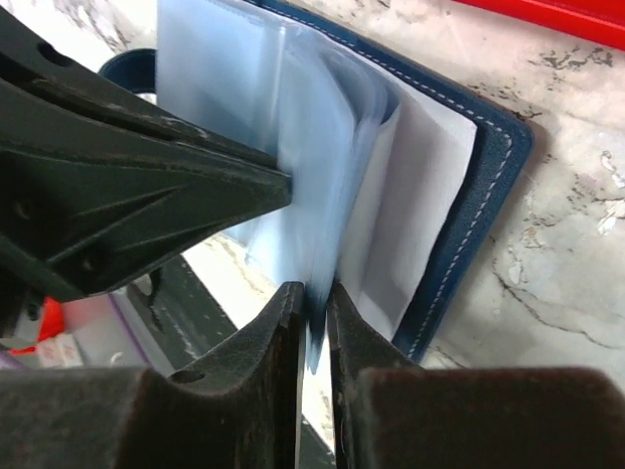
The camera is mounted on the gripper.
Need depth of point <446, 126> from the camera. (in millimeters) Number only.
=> 111
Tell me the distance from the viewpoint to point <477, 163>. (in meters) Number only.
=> 0.109
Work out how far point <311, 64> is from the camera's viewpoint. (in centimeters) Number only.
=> 12.5
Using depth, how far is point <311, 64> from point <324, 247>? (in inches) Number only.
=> 2.1
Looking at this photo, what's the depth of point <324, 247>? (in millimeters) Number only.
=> 133
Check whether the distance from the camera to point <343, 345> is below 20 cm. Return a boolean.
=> true
